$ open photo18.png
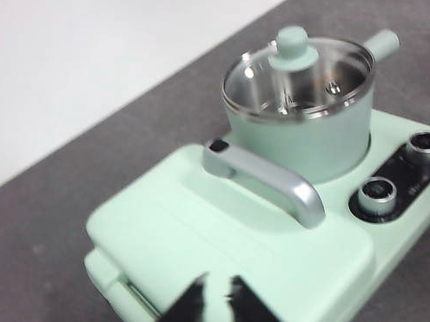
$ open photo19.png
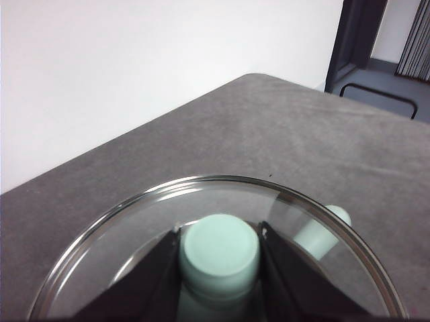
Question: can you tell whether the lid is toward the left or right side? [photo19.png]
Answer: Left

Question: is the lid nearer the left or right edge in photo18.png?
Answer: Right

